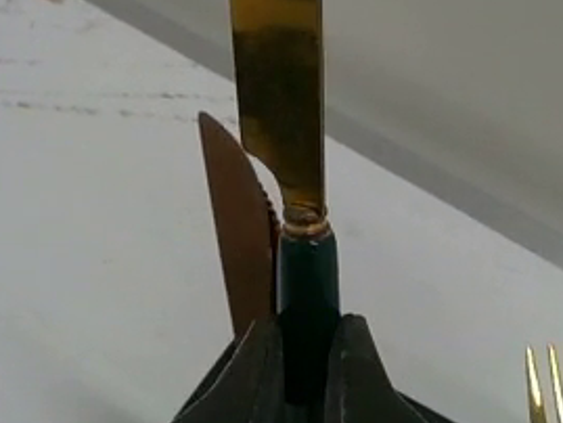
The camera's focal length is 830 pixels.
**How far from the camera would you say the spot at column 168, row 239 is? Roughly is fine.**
~0.40 meters.

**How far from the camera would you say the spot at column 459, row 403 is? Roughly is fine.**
~0.36 meters.

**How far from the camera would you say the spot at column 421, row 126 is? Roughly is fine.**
~0.46 meters.

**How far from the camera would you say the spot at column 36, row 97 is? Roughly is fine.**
~0.45 meters.

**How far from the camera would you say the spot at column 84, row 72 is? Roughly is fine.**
~0.47 meters.

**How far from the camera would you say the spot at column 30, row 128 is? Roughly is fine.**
~0.44 meters.

